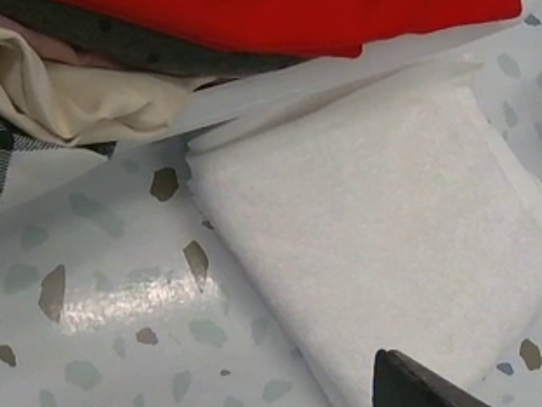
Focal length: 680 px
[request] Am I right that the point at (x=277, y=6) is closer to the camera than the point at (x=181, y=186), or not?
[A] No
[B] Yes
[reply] [B] Yes
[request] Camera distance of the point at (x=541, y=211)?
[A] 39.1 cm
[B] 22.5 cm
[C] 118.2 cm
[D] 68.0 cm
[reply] [A] 39.1 cm
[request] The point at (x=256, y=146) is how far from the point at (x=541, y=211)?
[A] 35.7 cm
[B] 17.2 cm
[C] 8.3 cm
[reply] [B] 17.2 cm
